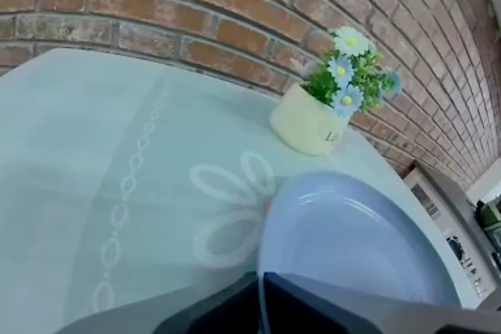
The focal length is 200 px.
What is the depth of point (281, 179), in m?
0.212
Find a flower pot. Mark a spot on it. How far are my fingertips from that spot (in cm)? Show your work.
Where the fingertips would meet: pixel (268, 269), depth ≈ 11.0 cm
Flower pot: pixel (305, 124), depth ≈ 25.8 cm
Forward = object depth − fingertip depth = 25.8 − 11.0 = 14.8 cm
Right of the fingertips ≈ 6.1 cm
Down from the fingertips ≈ -12.8 cm
Total distance = √(forward² + right² + down²) = √(14.8² + 6.1² + (-12.8)²) = 20.5 cm
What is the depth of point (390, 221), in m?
0.207
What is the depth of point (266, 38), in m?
0.347
